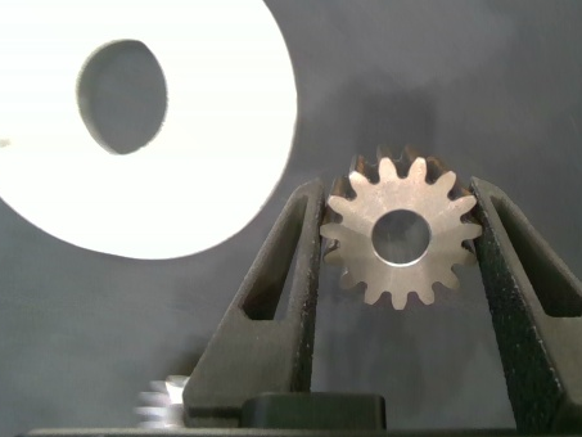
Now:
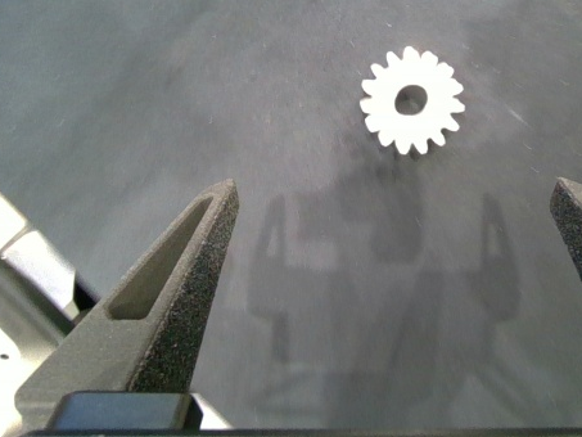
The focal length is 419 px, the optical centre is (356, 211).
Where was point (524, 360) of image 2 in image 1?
out of view
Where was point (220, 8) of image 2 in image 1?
[13, 305]
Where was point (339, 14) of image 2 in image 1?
[125, 302]
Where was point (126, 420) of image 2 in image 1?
on the gripper
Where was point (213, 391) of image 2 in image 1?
out of view
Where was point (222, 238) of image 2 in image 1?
on the gripper
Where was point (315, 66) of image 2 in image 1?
[114, 349]
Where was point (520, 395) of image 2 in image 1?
out of view
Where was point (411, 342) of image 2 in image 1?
out of view
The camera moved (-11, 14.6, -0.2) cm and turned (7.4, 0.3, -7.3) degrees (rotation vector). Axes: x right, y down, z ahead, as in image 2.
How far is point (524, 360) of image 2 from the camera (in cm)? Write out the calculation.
Match in image 1: out of view, so can't triangulate
Estimated depth: about 20.2 cm
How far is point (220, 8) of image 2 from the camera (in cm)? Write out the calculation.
Match in image 1: (13, 305)
Lens distortion: small
With the camera's turn undone = (13, 305) rotated by (-7.4, -0.3, 7.3) degrees = (-15, 317)
Shift in y = 317 - 8 = 309 px
Pixels from centre = 317 - 211 = 106 px
Depth = (focal length * move down - pixels from centre * move ahead) / shift = (419 * 14.6 - 106 * (-0.2)) / 309 = (6117.4 - (-21.2)) / 309 = 6138.6 / 309 = 19.9 cm
